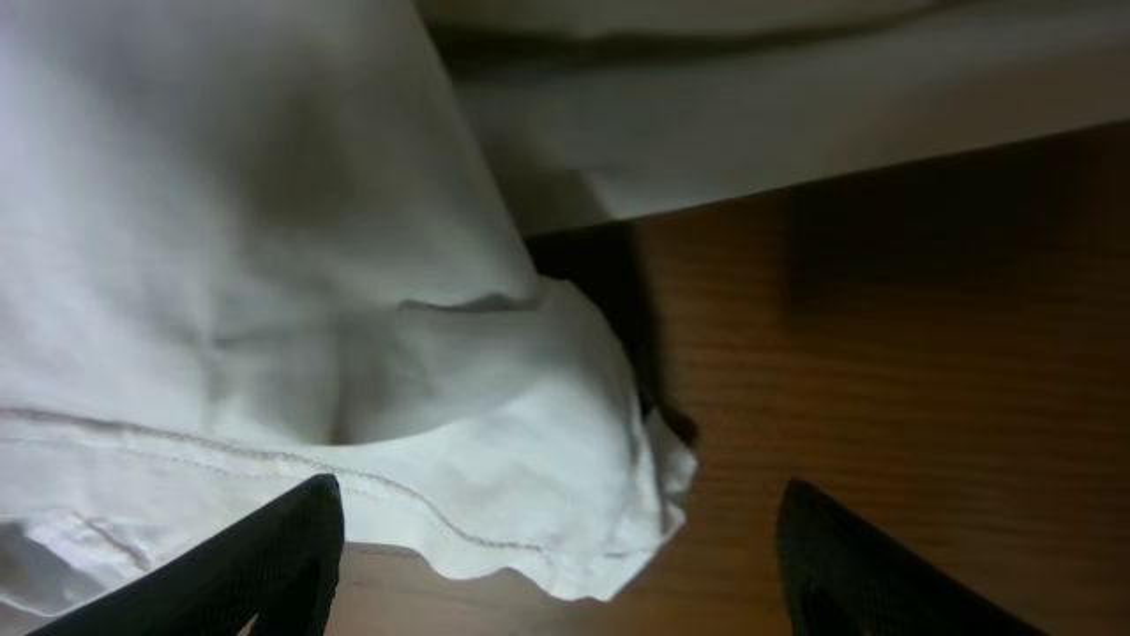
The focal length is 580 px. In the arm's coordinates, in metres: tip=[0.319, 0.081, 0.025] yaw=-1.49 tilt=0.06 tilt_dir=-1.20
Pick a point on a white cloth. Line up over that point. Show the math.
White cloth: at (285, 318)
Where the gripper would land: (554, 470)
Gap right in the picture: about -0.039 m
Gap up in the picture: about 0.036 m
Picture right, in the arm's axes = (cos(yaw), sin(yaw)) = (cos(-1.49), sin(-1.49)) = (0.081, -0.997)
Picture up, in the arm's axes = (-sin(yaw), cos(yaw)) = (0.997, 0.081)
Move = gap right * picture right + gap up * picture up = -0.039 * (0.081, -0.997) + 0.036 * (0.997, 0.081) = (0.033, 0.042) m
New position = tip + move = (0.319, 0.081) + (0.033, 0.042) = (0.352, 0.123) m
Length of the move = sqrt(0.033^2 + 0.042^2) = 0.053 m
Lined up already (within 0.02 m)? 0.053 >= 0.02, so no
